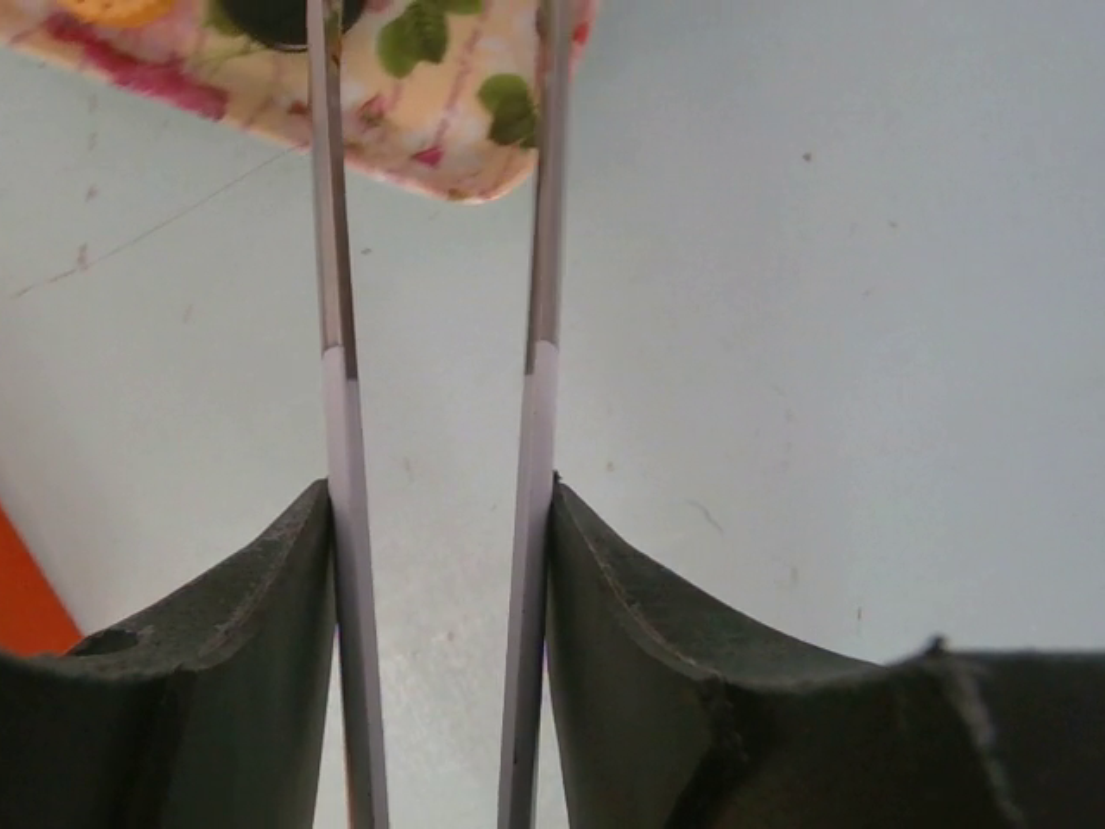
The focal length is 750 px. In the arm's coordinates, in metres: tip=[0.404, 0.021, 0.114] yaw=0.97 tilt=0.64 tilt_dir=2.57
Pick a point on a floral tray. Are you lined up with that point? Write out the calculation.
Floral tray: at (435, 52)
Where the gripper would land if lowered straight down: (452, 389)
Error right in the picture ≈ -0.005 m
Error up in the picture ≈ 0.102 m
Picture right, in the arm's axes = (cos(yaw), sin(yaw)) = (cos(0.97), sin(0.97)) = (0.565, 0.825)
Picture up, in the arm's axes = (-sin(yaw), cos(yaw)) = (-0.825, 0.565)
Move = error right × picture right + error up × picture up = -0.005 × (0.565, 0.825) + 0.102 × (-0.825, 0.565) = (-0.087, 0.054) m
New position = tip + move = (0.404, 0.021) + (-0.087, 0.054) = (0.317, 0.075) m
Distance to move = √((-0.087)² + 0.054²) = 0.102 m
Lined up (within 0.02 m)? 0.102 ≥ 0.02, so no
